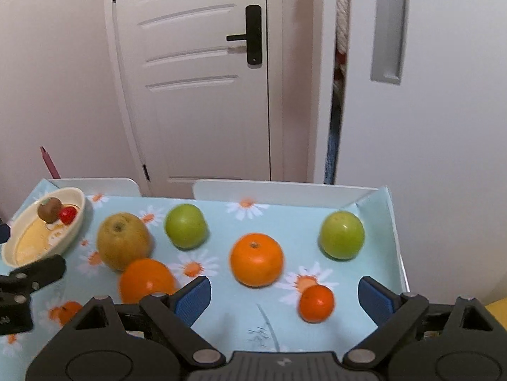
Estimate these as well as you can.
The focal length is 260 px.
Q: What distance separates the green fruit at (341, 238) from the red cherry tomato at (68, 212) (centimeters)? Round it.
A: Roughly 42 cm.
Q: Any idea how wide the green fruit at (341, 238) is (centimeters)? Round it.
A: 5 cm or so.
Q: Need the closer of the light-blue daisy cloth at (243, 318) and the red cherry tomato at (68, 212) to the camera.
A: It looks like the light-blue daisy cloth is nearer.
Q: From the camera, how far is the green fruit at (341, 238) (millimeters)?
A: It's roughly 281 mm from the lens.
